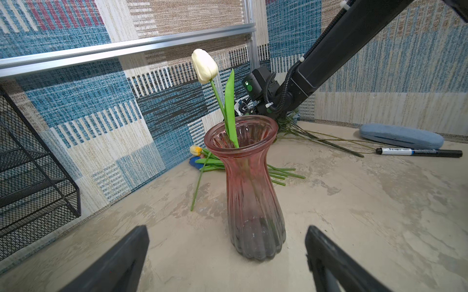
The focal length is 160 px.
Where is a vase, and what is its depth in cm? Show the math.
Position in the image: (256, 221)
Endpoints: (239, 117), (249, 258)
Size in pixels = sqrt((249 - 239)^2 + (258 - 117)^2) = 141 px
Real size ≈ 21.9 cm
Distance = focal length * real size / size in pixels = 160 * 21.9 / 141 = 24.9 cm
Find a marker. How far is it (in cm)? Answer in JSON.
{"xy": [385, 151], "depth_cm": 42.2}
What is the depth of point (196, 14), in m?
0.590
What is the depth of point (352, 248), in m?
0.267
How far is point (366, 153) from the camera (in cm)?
44.4
